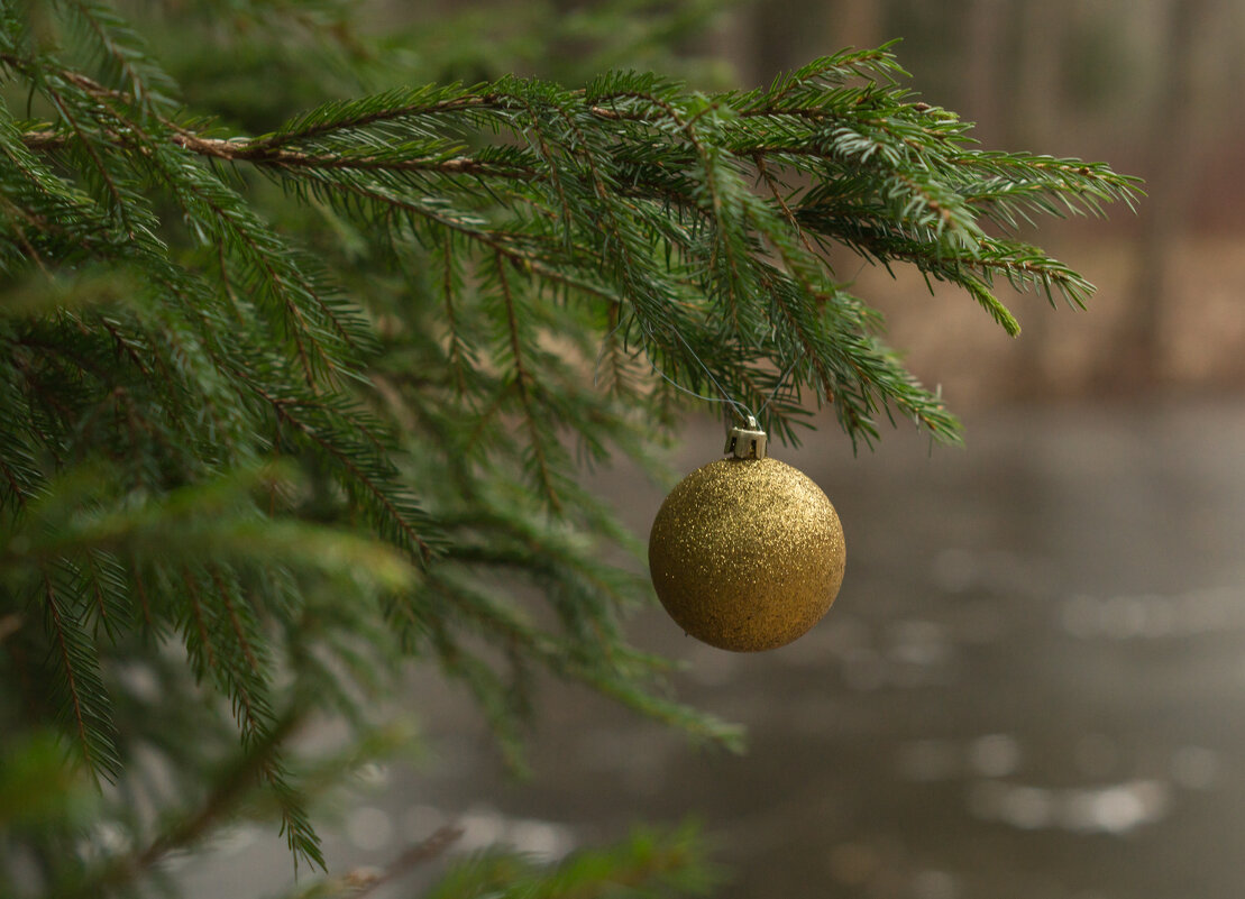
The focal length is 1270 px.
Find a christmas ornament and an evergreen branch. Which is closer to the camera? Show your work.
Christmas ornament: at (745, 550), depth ~ 36.7 cm
Evergreen branch: at (525, 390), depth ~ 44.9 cm
Depths: 36.7 < 44.9
Closer to the camera: christmas ornament
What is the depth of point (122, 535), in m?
0.247
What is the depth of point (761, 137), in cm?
34.0
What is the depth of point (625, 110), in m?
0.338
